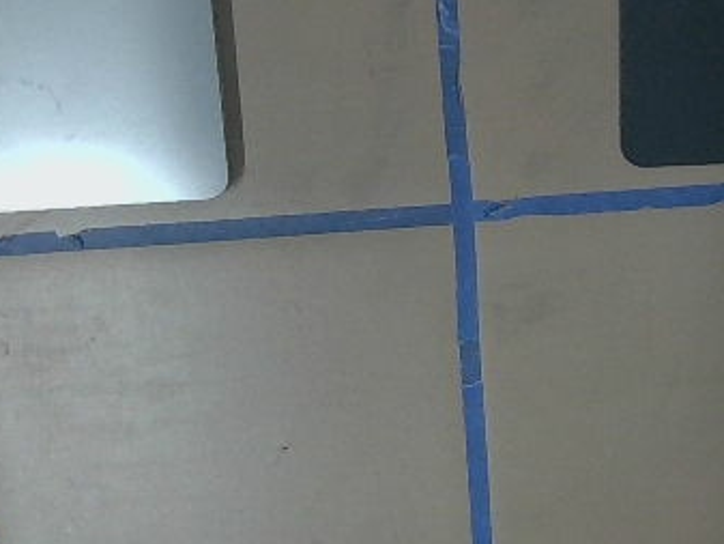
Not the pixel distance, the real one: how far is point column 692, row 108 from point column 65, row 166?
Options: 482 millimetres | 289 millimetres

289 millimetres

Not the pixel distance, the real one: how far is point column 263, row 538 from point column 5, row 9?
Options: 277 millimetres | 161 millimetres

277 millimetres

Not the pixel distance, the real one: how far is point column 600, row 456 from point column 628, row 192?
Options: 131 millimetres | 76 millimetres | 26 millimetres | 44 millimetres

131 millimetres

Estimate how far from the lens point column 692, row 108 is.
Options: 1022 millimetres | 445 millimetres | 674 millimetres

445 millimetres

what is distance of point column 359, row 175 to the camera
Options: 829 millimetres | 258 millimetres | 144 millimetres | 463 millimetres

463 millimetres

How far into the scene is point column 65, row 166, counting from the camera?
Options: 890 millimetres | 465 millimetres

465 millimetres

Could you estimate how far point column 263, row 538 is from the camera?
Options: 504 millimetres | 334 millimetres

504 millimetres

